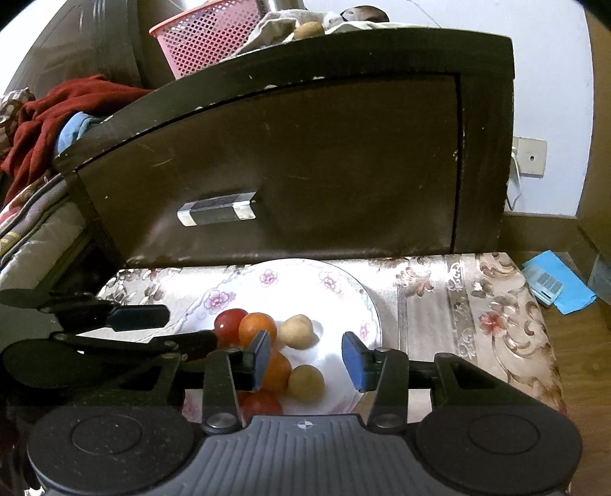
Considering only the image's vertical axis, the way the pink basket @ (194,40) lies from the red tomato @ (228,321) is up.
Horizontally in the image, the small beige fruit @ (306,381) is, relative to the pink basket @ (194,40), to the right.
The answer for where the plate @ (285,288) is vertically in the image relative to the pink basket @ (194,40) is down.
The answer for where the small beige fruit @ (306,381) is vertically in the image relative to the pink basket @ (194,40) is down.
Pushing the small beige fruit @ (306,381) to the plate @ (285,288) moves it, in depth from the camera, farther
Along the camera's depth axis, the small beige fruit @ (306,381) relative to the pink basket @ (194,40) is closer.
